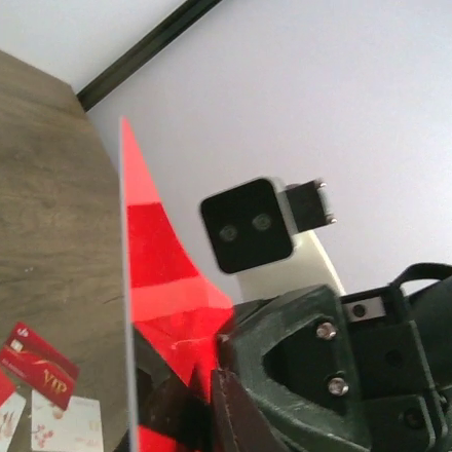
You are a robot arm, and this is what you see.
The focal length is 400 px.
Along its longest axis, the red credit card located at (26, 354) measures 0.08 meters.
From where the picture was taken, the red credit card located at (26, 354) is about 0.38 meters away.
